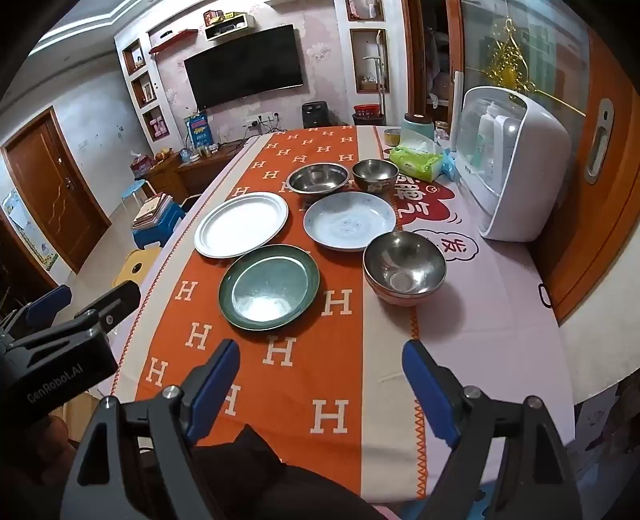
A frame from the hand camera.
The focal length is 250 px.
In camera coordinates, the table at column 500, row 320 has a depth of 31 centimeters.
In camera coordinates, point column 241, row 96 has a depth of 173 centimeters.
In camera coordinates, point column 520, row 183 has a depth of 29 centimeters.
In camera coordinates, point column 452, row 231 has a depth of 45 centimeters.
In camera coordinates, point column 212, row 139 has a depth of 210 centimeters.
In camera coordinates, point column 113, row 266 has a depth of 181 centimeters.
